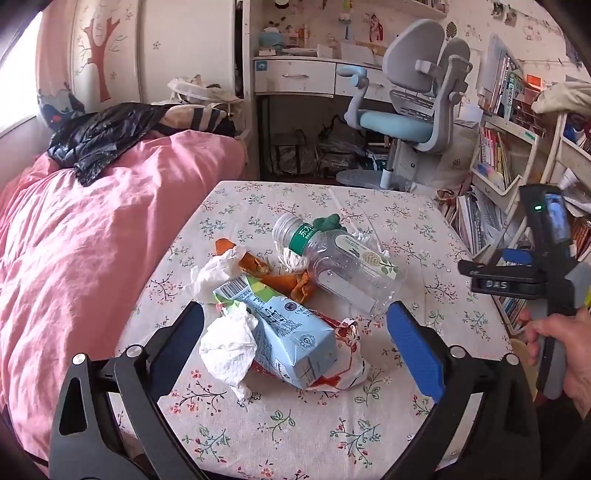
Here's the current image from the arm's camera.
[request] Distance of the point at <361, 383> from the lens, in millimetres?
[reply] 183 millimetres
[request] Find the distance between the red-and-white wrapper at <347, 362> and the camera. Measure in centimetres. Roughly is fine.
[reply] 17 centimetres
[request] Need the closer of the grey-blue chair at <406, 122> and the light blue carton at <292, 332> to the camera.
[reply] the light blue carton
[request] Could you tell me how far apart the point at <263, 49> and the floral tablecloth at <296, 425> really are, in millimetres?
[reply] 1363 millimetres
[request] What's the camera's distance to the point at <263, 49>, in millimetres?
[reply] 866 millimetres
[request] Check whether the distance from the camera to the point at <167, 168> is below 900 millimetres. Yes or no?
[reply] yes
